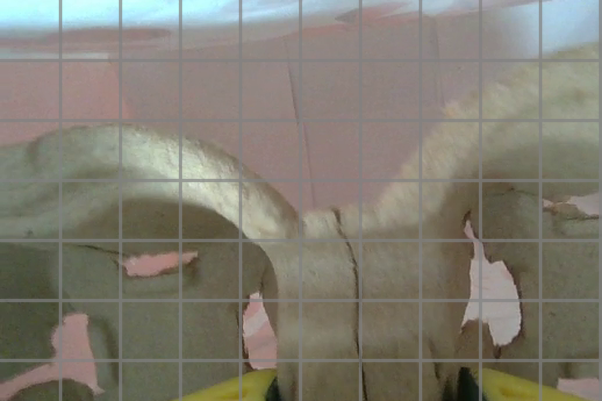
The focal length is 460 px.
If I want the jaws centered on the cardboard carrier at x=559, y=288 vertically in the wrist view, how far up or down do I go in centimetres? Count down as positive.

-2.0

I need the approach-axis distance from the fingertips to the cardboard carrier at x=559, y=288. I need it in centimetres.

0.8

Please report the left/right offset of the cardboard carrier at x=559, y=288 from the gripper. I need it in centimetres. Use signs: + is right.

3.7

